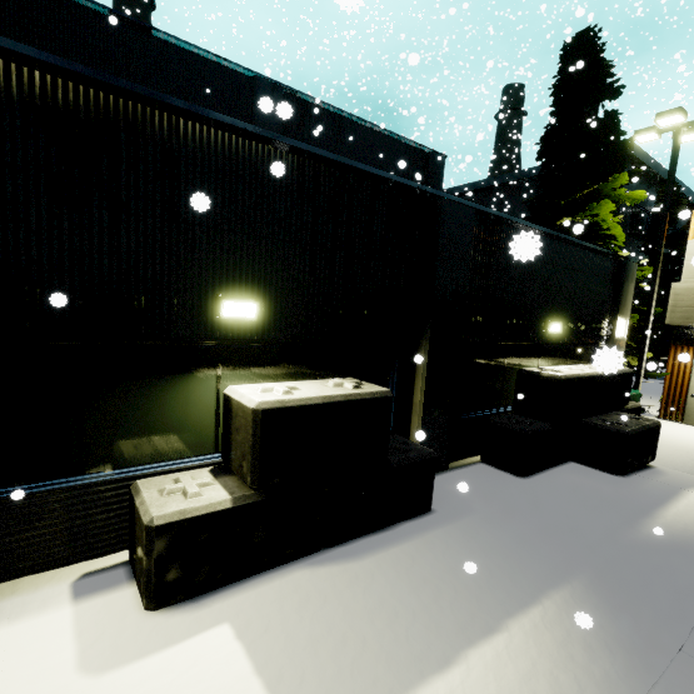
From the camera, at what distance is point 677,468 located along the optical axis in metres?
9.14

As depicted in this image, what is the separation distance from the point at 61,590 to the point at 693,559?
7545mm

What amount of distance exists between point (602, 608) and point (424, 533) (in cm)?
209

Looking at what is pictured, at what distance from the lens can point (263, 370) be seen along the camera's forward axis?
5552mm

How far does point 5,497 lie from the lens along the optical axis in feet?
12.9

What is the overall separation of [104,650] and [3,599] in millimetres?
1356

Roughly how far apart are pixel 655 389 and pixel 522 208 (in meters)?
20.4

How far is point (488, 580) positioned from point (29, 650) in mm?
4416

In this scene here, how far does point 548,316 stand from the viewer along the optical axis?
9.72 metres

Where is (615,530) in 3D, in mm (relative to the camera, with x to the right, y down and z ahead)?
(3987, 2736, 5798)

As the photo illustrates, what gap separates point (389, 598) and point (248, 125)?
5.43 meters

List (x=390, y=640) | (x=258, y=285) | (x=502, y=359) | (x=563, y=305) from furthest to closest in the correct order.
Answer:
(x=563, y=305) → (x=502, y=359) → (x=258, y=285) → (x=390, y=640)

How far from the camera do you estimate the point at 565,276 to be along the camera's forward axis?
32.8ft

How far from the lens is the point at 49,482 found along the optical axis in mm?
4199

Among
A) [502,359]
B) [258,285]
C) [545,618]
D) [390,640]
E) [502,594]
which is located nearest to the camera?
[390,640]

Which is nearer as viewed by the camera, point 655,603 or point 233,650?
point 233,650

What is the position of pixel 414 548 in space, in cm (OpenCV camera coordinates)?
(86, 258, 502)

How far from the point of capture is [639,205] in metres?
32.3

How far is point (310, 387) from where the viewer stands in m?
5.09

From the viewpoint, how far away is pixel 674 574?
190 inches

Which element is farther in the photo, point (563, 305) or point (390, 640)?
point (563, 305)

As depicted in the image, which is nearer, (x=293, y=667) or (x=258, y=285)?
(x=293, y=667)

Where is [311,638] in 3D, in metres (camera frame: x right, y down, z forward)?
(-0.32, 2.65, 3.54)
